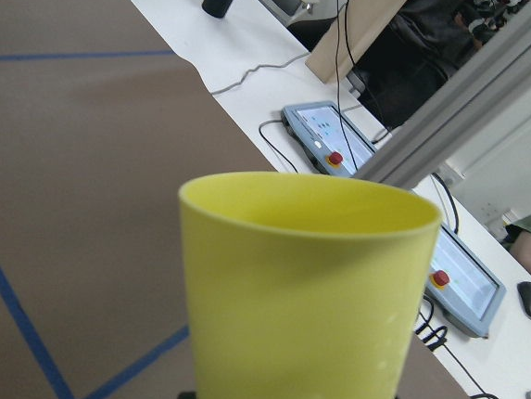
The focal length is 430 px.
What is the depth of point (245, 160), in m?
0.634
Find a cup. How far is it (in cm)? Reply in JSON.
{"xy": [305, 263], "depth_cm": 12.0}
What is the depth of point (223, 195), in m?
0.191
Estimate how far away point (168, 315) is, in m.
0.415
